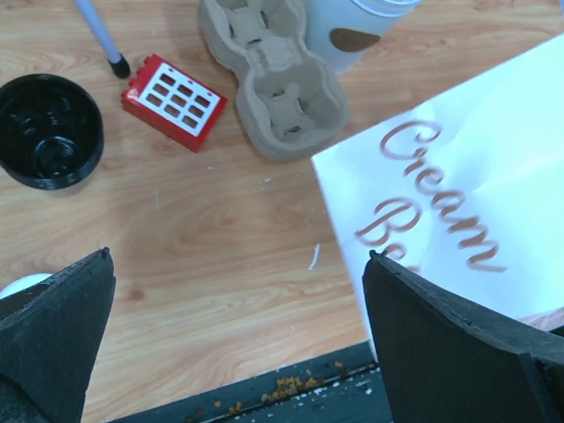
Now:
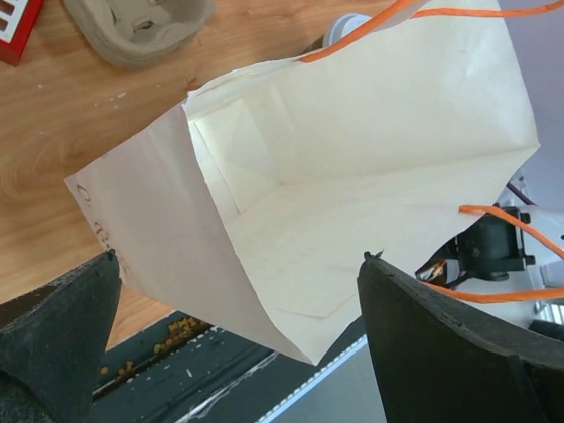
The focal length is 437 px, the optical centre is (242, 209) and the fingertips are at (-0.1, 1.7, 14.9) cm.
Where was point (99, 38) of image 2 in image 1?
[258, 137]
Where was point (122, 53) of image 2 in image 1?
[273, 149]
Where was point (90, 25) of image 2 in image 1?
[253, 127]
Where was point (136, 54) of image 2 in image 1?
[284, 150]
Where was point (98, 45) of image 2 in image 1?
[256, 142]
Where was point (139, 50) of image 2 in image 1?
[286, 147]
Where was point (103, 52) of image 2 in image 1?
[259, 147]
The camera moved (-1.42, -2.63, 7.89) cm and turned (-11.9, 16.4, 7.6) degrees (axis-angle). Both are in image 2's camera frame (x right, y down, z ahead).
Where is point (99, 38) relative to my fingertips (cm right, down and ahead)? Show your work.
Match in image 1: (258, 137)
Lens distortion: small, but the point shifts too little to triangulate reliably
Depth ≈ 33.3 cm
Right of the camera = (x - centre x) · depth / focal length = (99 - 242) · 33.3 / 437 = -10.9 cm
Down from the camera = (y - centre y) · depth / focal length = (38 - 209) · 33.3 / 437 = -13.0 cm
Offset = (right, down, depth) - fingertips = (-10.9, -13.0, 33.3) - (-0.1, 1.7, 14.9) = (-10.8, -14.7, 18.4) cm
Between the fingers? no
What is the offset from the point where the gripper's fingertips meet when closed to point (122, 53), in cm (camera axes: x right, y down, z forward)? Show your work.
Match in image 1: (273, 149)
Lens distortion: small
With the camera's turn undone = (273, 149) rotated by (11.9, -16.4, -7.6) degrees = (129, 54)
Shift in x = 129 - 122 = 7 px, too small to triangulate
Depth ≈ 33.9 cm
Right of the camera = (x - centre x) · depth / focal length = (122 - 242) · 33.9 / 437 = -9.3 cm
Down from the camera = (y - centre y) · depth / focal length = (53 - 209) · 33.9 / 437 = -12.1 cm
Offset = (right, down, depth) - fingertips = (-9.3, -12.1, 33.9) - (-0.1, 1.7, 14.9) = (-9.2, -13.8, 19.0) cm
Between the fingers? no
